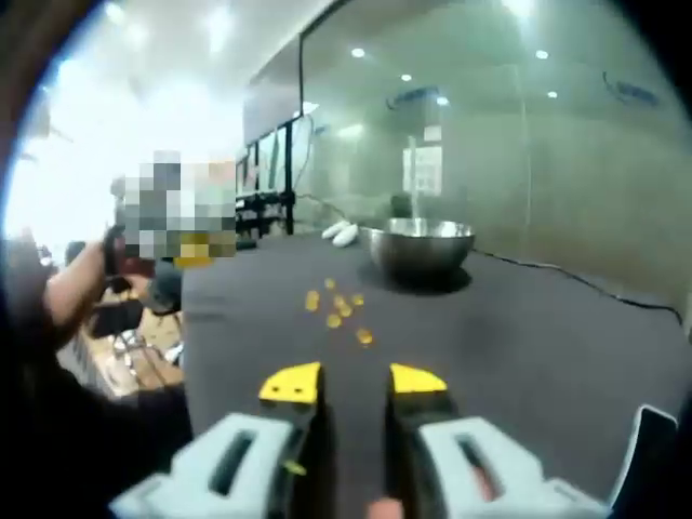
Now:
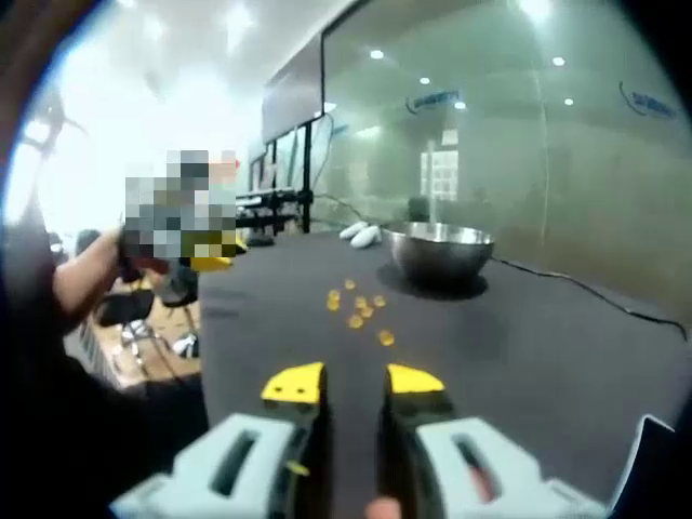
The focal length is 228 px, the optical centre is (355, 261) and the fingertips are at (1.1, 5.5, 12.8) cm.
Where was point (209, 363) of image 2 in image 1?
[193, 368]
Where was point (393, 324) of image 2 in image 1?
[373, 322]
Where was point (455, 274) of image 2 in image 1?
[436, 268]
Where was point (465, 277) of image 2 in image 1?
[446, 270]
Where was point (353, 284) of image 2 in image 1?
[332, 283]
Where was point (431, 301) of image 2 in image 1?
[413, 296]
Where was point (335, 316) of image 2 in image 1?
[315, 316]
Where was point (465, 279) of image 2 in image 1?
[445, 272]
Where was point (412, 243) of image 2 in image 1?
[391, 239]
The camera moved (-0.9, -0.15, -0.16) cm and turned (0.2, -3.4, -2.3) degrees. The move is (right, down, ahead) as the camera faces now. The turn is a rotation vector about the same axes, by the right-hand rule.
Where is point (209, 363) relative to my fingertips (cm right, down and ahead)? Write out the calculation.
In image 1: (193, 368)
Lens distortion: too large to triangulate
Estimated depth: about 16.8 cm
Right of the camera: about -13.9 cm
Down from the camera: about 9.8 cm
From the fingertips = (right, down, depth) - fingertips = (-13.9, 9.8, 16.8) - (1.1, 5.5, 12.8) = (-15.0, 4.3, 4.0) cm
Would closing now pinch that exact spot? no
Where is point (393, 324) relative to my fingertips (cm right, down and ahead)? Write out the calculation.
In image 1: (373, 322)
Lens distortion: small
Without the rotation = (373, 322) rotated by (-0.2, 3.4, 2.3) degrees = (384, 324)
Disparity in x = 384 - 393 = -9 px, too small to triangulate
Estimated depth: about 25.7 cm
Right of the camera: about 4.5 cm
Down from the camera: about 7.4 cm
From the fingertips = (right, down, depth) - fingertips = (4.5, 7.4, 25.7) - (1.1, 5.5, 12.8) = (3.4, 1.9, 12.9) cm
Would closing now pinch that exact spot? no
